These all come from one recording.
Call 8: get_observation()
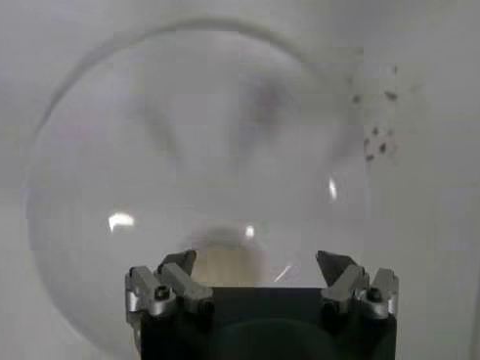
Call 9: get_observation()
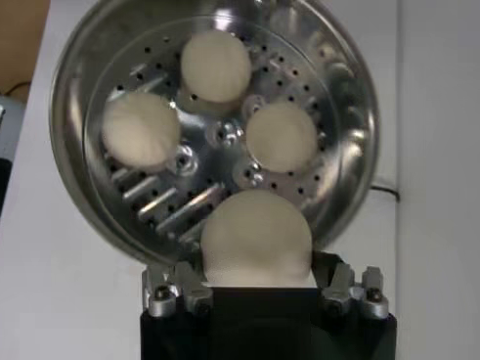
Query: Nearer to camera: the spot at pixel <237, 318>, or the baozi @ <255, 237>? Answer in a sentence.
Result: Comparing how far the spot at pixel <237, 318> and the baozi @ <255, 237> are from the camera, the nearer is the spot at pixel <237, 318>.
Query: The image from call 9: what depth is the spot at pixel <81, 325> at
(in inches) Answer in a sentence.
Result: From the lens, the spot at pixel <81, 325> is about 17.1 inches away.
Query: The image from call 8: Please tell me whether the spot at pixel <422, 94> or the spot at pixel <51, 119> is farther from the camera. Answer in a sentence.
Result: Checking the spot at pixel <422, 94> against the spot at pixel <51, 119>, the farther from the camera turns out to be the spot at pixel <422, 94>.
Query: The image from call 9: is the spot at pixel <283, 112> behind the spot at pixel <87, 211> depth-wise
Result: yes
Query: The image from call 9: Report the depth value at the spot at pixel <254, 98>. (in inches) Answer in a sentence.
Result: Measured from the camera, the spot at pixel <254, 98> is 14.4 inches away.
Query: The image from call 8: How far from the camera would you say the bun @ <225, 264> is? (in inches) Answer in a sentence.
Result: The distance between the lens and the bun @ <225, 264> is 12.8 inches.
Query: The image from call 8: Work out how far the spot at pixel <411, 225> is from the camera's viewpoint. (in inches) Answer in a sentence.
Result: Seen from the camera, the spot at pixel <411, 225> lies at a depth of 14.2 inches.
